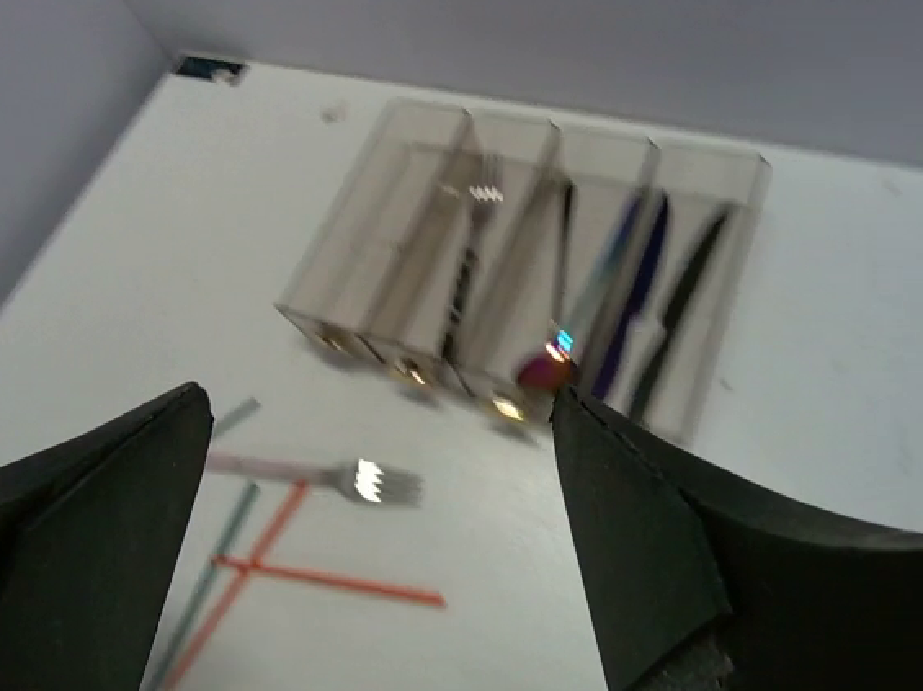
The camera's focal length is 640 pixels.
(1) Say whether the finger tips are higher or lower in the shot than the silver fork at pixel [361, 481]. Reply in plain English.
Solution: The finger tips are higher in the shot.
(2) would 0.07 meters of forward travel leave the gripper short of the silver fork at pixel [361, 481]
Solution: Yes.
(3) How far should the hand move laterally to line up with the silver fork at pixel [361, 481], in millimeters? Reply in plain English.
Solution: The side-to-side move that centers the gripper on the silver fork at pixel [361, 481] is 30 millimeters to the left.
